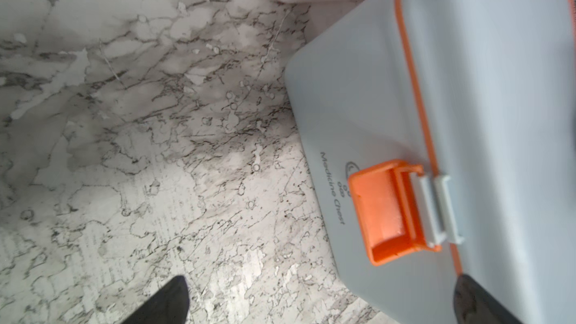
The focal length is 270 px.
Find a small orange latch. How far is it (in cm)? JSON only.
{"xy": [381, 187], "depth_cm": 13.2}
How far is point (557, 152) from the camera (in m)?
0.136
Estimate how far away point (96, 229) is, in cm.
15.4
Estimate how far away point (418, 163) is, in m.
0.131
